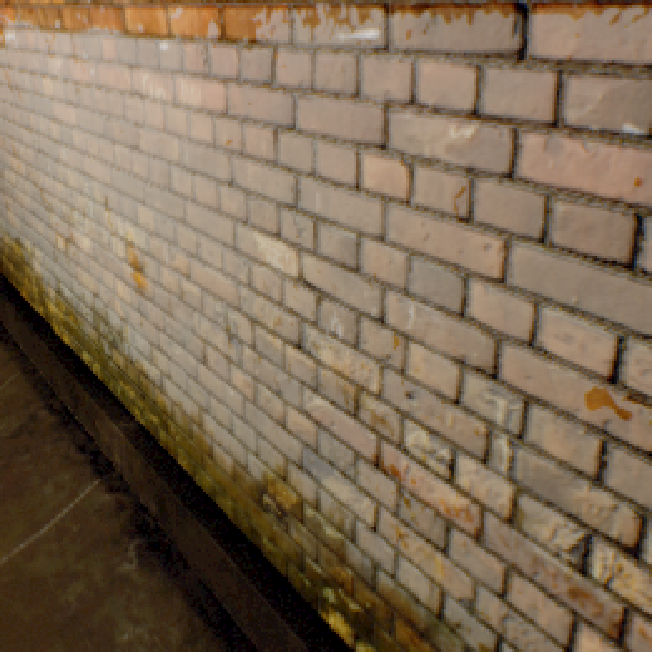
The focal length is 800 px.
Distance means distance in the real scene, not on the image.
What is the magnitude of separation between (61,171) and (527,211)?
8.40 ft

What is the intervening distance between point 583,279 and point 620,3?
0.39m

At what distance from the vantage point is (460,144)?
1479 millimetres

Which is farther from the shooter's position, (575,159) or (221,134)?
(221,134)

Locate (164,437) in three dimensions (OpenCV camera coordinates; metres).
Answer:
(-0.66, 0.45, 3.13)

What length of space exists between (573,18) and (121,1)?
5.42 ft

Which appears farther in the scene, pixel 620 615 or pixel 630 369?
pixel 620 615

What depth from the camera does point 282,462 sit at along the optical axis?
92.1 inches

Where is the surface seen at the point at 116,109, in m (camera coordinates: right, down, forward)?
(-0.74, -0.75, 2.71)

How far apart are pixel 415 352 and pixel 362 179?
0.37 meters

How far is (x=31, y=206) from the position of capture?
3.99m

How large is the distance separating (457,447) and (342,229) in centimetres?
52

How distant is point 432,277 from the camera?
5.33 feet

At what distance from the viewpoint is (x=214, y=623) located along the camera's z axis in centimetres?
263

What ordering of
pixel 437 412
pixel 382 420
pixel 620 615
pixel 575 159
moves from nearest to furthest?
1. pixel 575 159
2. pixel 620 615
3. pixel 437 412
4. pixel 382 420

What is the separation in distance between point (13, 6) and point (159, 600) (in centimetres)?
259

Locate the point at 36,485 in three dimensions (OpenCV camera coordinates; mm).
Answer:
(-1340, 738, 3492)

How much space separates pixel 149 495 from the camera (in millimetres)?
3117

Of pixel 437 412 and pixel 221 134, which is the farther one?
pixel 221 134

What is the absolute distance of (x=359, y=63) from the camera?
163 centimetres

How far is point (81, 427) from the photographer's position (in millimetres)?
3729

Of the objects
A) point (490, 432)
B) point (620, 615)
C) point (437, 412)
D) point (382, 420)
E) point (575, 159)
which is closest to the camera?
point (575, 159)

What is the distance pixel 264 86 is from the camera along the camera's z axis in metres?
1.92
